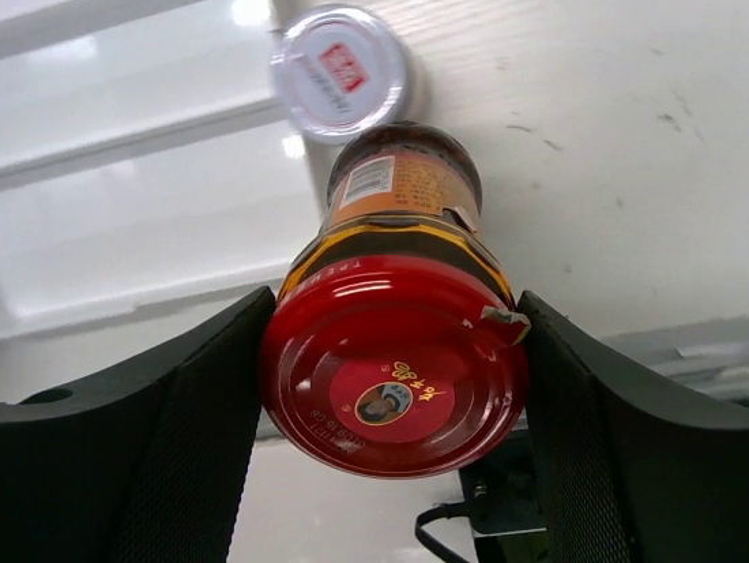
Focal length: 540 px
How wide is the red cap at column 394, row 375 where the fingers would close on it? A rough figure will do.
6 cm wide.
